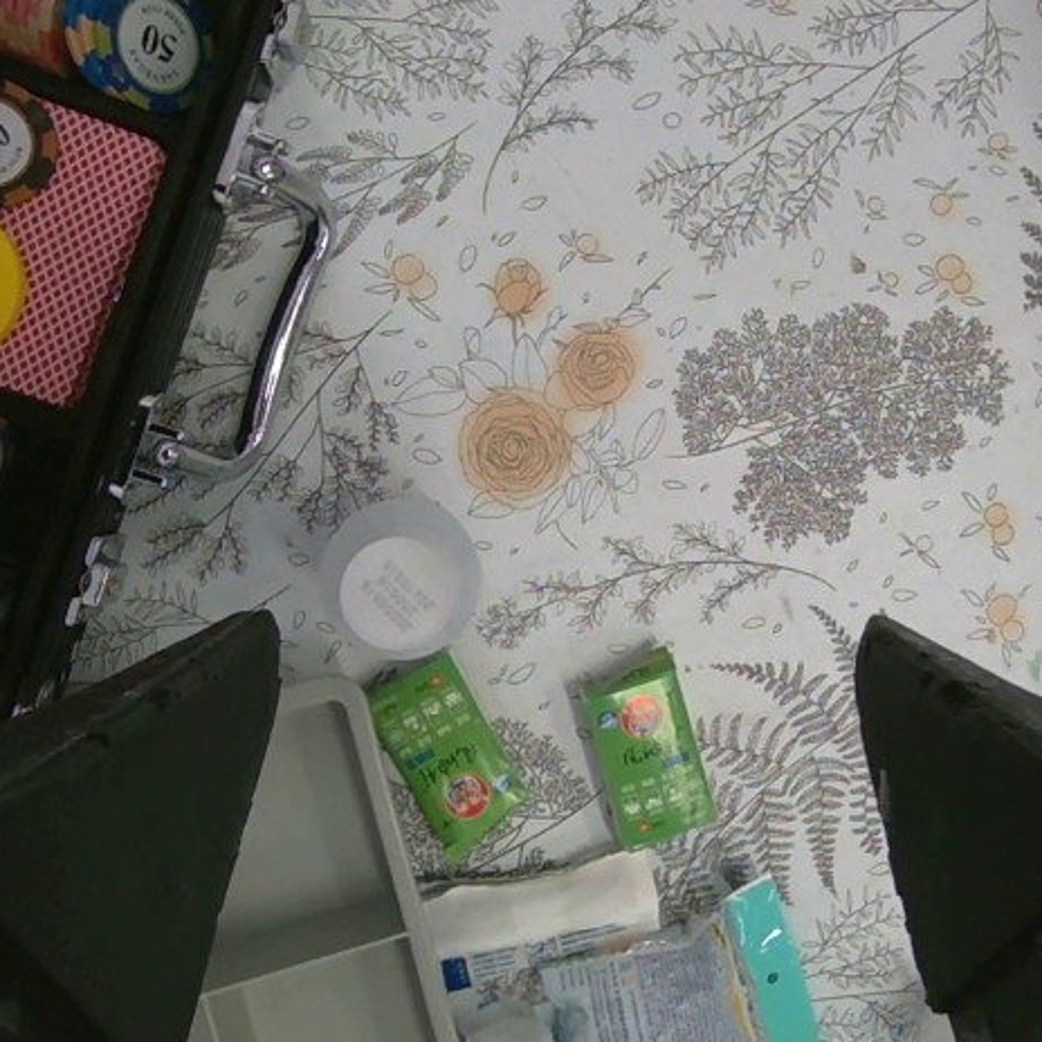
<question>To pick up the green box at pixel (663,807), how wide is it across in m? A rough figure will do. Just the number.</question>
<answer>0.03</answer>
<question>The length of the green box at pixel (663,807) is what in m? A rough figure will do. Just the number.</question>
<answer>0.06</answer>
